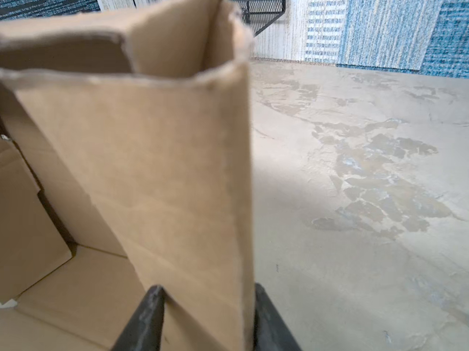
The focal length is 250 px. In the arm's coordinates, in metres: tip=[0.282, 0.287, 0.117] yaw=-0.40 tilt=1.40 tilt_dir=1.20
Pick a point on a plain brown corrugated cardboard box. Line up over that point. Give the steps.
Plain brown corrugated cardboard box: pixel (122, 124)
Spot straight below the gripper: (202, 301)
Gap right in the picture ≈ -0.005 m
Gap up in the picture ≈ 0.002 m
Picture right, in the arm's axes = (cos(yaw), sin(yaw)) = (cos(-0.40), sin(-0.40)) = (0.921, -0.389)
Picture up, in the arm's axes = (-sin(yaw), cos(yaw)) = (0.389, 0.921)
Move = gap right × picture right + gap up × picture up = -0.005 × (0.921, -0.389) + 0.002 × (0.389, 0.921) = (-0.004, 0.004) m
New position = tip + move = (0.282, 0.287) + (-0.004, 0.004) = (0.278, 0.291) m
Length of the move = √((-0.004)² + 0.004²) = 0.006 m
Lined up before moving (within 0.02 m)? 0.006 < 0.02, so yes
